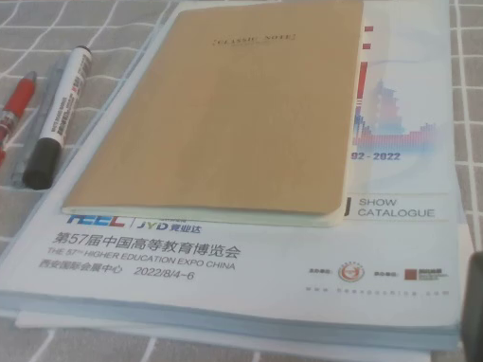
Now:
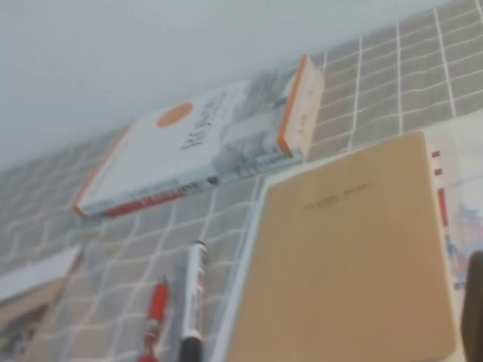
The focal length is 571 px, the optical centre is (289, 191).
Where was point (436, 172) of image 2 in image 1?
[364, 46]
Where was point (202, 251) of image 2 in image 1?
[86, 58]
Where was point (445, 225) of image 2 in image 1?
[359, 97]
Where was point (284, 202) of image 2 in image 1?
[195, 30]
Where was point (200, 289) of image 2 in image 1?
[73, 95]
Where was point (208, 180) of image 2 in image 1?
out of view
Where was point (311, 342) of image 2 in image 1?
[188, 171]
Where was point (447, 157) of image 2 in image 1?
[379, 35]
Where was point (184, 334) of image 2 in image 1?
[44, 134]
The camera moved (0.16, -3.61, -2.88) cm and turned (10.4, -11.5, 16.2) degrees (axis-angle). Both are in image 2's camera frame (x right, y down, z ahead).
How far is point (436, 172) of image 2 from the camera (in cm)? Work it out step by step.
In image 1: (364, 46)
Lens distortion: small
With the camera's turn undone = (364, 46) rotated by (-10.4, 11.5, -16.2) degrees = (449, 117)
Parallax in y = 117 - 172 = -55 px
Pixels from centre = 117 - 191 = -74 px
Depth = (focal length * move down - pixels from centre * move ahead) / parallax = (571 * (-3.61) - (-74) * (-2.88)) / (-55) = (-2061.31 - 213.12) / (-55) = -2274.43 / (-55) = 41.4 cm
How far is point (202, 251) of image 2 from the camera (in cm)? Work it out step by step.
In image 1: (86, 58)
Lens distortion: small
With the camera's turn undone = (86, 58) rotated by (-10.4, 11.5, -16.2) degrees = (197, 209)
Parallax in y = 209 - 251 = -42 px
Pixels from centre = 209 - 191 = 18 px
Depth = (focal length * move down - pixels from centre * move ahead) / parallax = (571 * (-3.61) - 18 * (-2.88)) / (-42) = (-2061.31 - (-51.84)) / (-42) = -2009.47 / (-42) = 47.8 cm
